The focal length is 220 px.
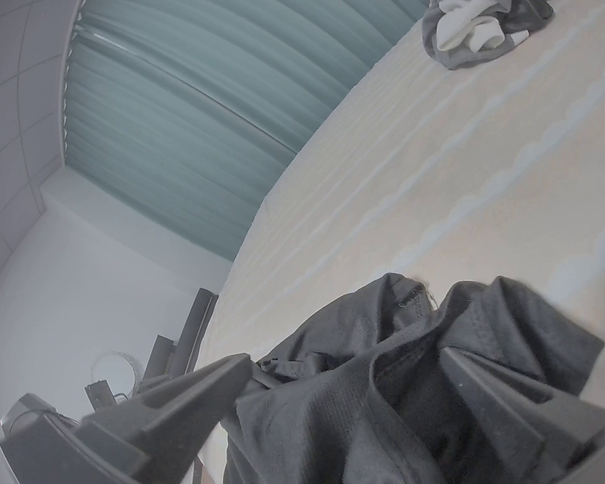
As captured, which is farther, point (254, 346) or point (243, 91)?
point (243, 91)

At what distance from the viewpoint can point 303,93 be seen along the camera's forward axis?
1.272m

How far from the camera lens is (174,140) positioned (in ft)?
5.340

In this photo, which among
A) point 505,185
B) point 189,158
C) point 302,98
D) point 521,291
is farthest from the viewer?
point 189,158

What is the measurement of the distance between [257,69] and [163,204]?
1658mm

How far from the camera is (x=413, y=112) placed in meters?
0.249

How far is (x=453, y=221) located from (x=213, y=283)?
260.0 centimetres

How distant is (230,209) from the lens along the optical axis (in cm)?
208.3

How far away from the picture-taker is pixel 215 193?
197.1 cm

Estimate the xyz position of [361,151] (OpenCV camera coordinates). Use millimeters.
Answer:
(98, -158, 349)

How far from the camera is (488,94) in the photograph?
135 mm

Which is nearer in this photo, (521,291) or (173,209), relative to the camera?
(521,291)

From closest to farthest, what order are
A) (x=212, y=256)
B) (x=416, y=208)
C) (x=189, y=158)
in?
1. (x=416, y=208)
2. (x=189, y=158)
3. (x=212, y=256)

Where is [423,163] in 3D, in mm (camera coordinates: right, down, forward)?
(116, -78, 182)

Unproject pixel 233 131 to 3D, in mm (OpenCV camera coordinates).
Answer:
(-542, -823, 1536)

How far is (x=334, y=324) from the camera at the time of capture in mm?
159

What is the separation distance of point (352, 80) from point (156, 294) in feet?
8.700

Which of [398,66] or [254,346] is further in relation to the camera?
[398,66]

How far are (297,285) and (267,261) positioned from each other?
243 mm

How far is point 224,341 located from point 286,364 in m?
0.450

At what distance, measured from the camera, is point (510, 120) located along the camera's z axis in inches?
4.18

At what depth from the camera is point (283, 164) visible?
5.491 feet

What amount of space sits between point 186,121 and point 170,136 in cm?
22.8
